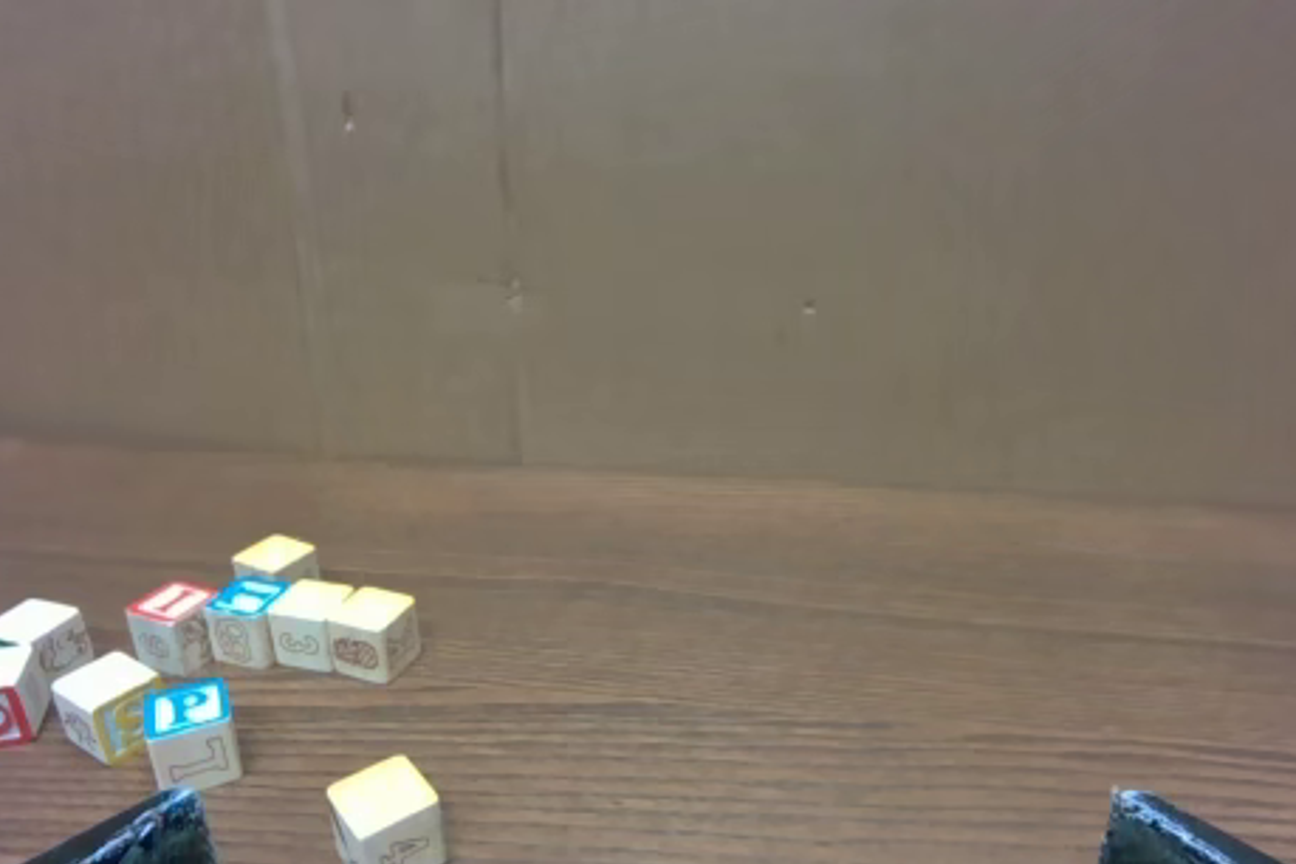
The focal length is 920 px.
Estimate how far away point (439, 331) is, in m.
0.612
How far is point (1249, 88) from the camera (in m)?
0.491
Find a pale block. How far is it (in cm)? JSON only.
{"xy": [190, 729], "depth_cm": 34.6}
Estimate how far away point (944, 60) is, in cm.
50.4
